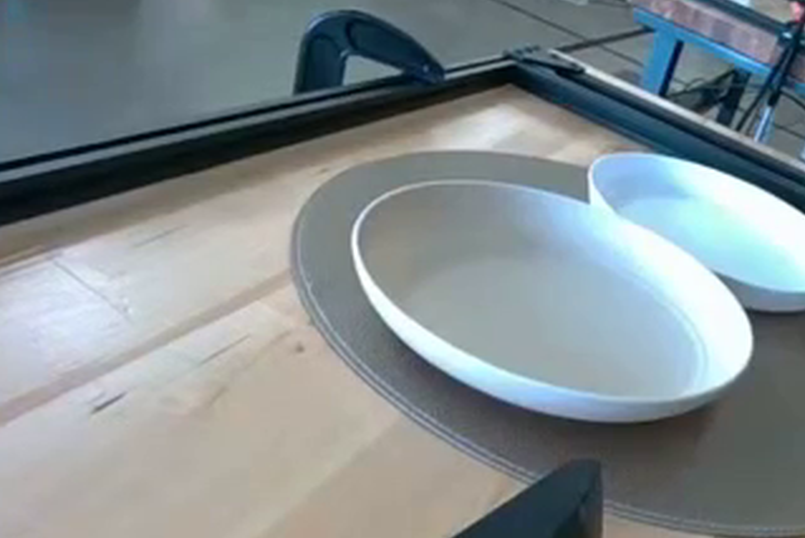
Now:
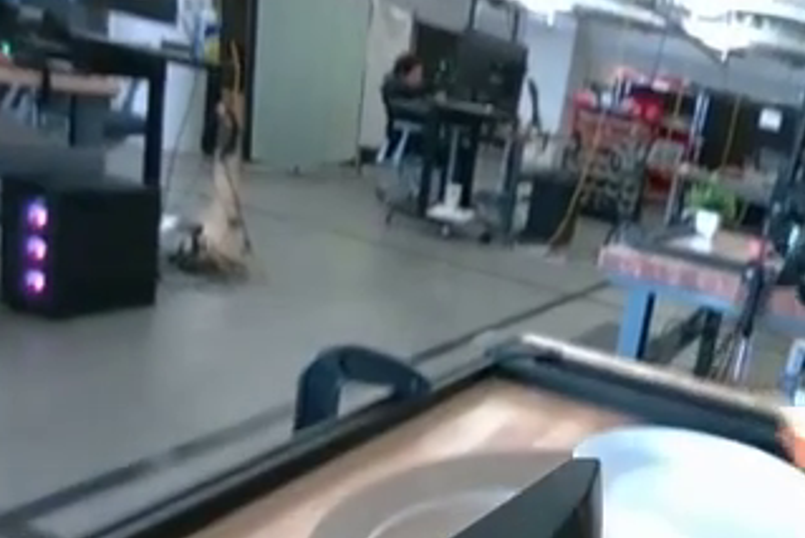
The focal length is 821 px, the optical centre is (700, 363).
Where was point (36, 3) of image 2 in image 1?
out of view
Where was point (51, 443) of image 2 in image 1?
[35, 110]
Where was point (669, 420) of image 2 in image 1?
[691, 155]
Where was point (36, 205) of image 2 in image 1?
out of view
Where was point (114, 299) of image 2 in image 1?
out of view
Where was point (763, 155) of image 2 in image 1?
out of view
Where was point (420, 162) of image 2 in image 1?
out of view
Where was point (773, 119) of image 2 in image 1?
out of view
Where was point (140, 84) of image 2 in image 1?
out of view
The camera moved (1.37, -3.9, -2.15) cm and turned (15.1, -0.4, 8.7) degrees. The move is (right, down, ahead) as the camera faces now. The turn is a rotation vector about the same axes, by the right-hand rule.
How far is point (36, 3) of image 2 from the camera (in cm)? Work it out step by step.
In image 1: out of view, so can't triangulate
Depth by eye ≈ 308.9 cm
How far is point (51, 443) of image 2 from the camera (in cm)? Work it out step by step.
In image 1: (35, 110)
Lens distortion: too large to triangulate
Depth by eye ≈ 227.2 cm
